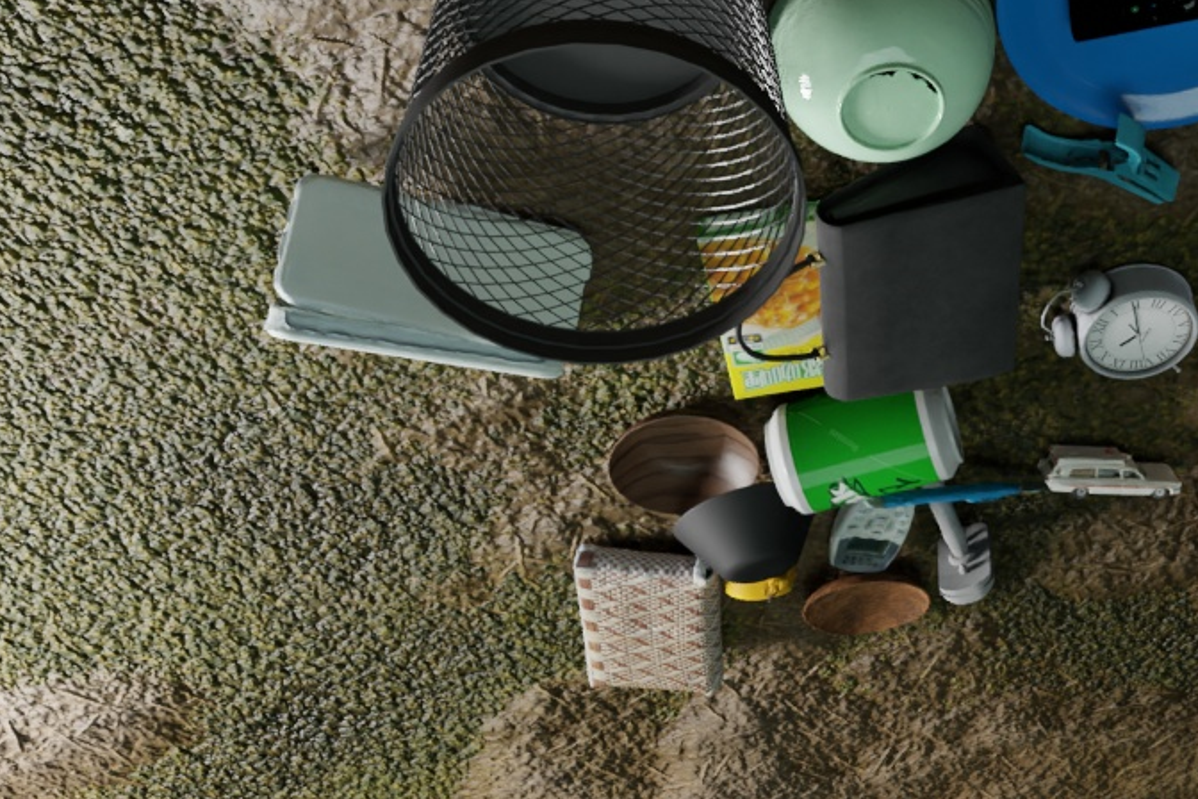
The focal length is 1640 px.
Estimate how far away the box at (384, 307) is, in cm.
115.3
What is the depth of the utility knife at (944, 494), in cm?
132.3
